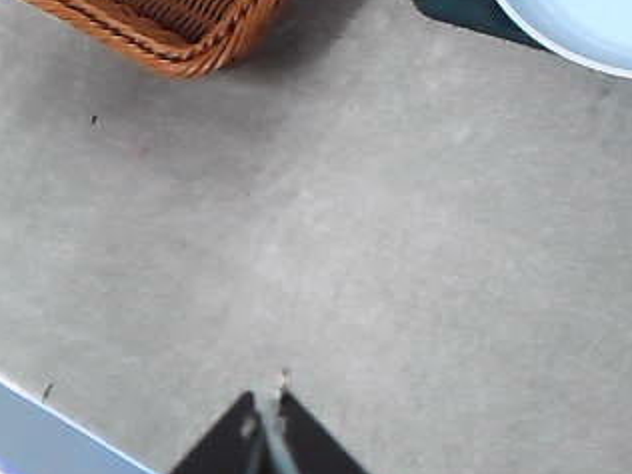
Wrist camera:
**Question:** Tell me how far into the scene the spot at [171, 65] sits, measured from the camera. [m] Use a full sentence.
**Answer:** Along the camera's viewing axis, the spot at [171, 65] is 0.434 m out.

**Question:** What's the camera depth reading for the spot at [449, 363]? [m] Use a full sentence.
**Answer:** The camera's distance to the spot at [449, 363] comes out to 0.405 m.

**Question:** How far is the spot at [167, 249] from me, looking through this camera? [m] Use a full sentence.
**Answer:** The z-distance from the camera to the spot at [167, 249] is 0.471 m.

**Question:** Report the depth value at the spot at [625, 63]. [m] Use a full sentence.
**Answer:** The range from the camera to the spot at [625, 63] is 0.414 m.

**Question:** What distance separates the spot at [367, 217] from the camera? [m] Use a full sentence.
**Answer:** The estimated depth of the spot at [367, 217] from the camera is 0.441 m.

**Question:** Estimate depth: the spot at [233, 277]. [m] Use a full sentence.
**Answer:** Seen from the camera, the spot at [233, 277] lies at a depth of 0.453 m.

